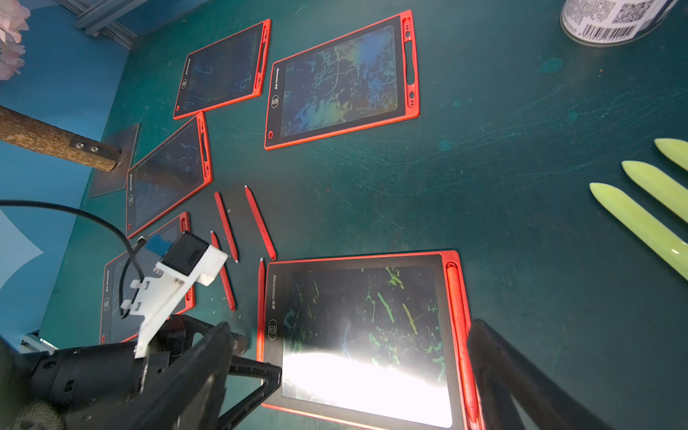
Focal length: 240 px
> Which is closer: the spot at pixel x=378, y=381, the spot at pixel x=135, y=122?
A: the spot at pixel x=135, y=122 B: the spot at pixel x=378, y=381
B: the spot at pixel x=378, y=381
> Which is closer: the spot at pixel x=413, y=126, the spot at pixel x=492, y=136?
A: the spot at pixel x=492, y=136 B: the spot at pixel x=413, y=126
A: the spot at pixel x=492, y=136
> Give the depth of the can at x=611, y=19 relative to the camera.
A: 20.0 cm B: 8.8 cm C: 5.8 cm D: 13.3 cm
A: 20.0 cm
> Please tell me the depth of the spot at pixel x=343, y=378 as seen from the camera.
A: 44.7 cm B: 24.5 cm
B: 24.5 cm
